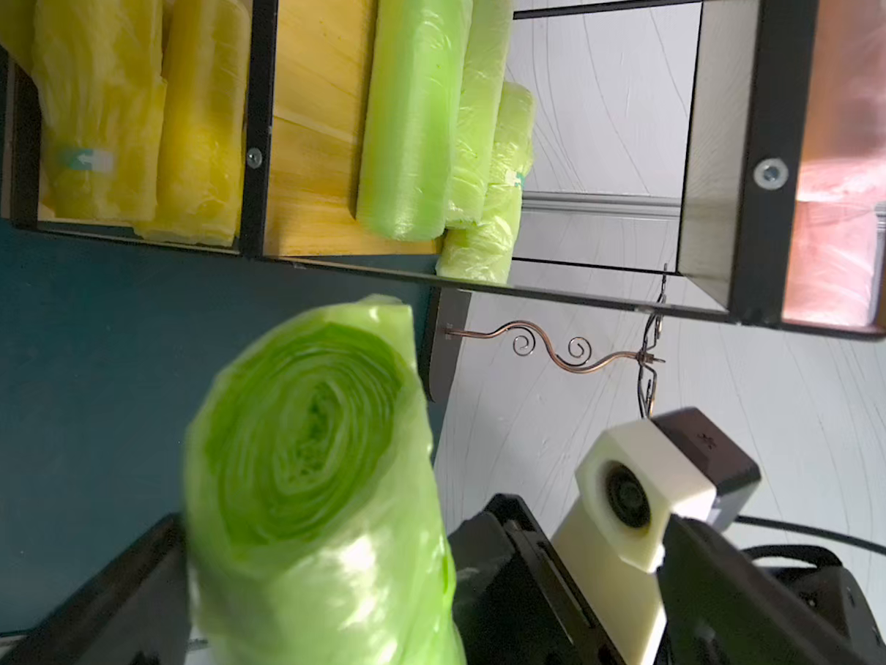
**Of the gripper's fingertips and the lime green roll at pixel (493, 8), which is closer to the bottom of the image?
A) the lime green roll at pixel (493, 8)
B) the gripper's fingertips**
B

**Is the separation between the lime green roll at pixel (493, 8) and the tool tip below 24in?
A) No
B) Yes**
B

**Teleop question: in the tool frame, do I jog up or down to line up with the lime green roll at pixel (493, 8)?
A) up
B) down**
A

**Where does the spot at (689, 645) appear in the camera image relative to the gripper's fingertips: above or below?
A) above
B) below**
B

